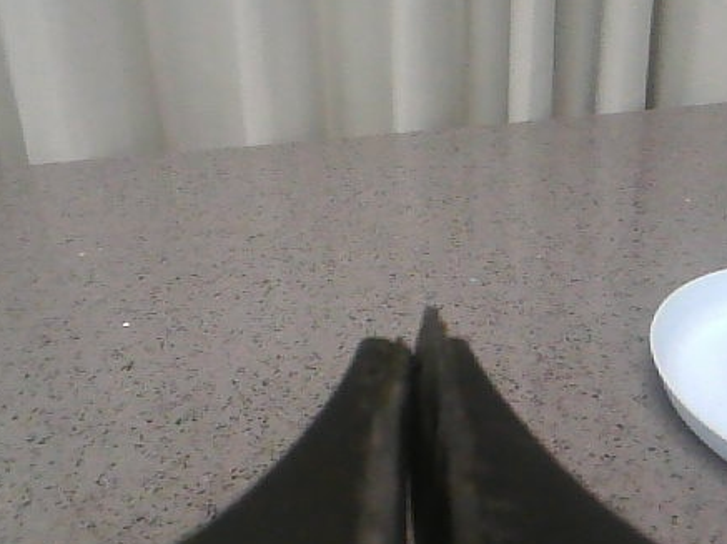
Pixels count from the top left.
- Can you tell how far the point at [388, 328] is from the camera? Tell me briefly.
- Estimated at 0.446m.
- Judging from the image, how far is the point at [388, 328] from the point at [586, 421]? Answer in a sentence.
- I'd say 0.122m.
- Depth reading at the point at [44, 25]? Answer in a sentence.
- That's 0.653m.
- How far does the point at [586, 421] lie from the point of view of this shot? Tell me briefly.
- Estimated at 0.368m.
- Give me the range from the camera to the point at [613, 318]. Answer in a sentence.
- The camera is 0.439m from the point at [613, 318].
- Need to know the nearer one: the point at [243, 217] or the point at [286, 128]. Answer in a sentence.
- Pretty sure it's the point at [243, 217].
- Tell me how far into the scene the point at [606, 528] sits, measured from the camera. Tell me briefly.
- Close to 0.073m.
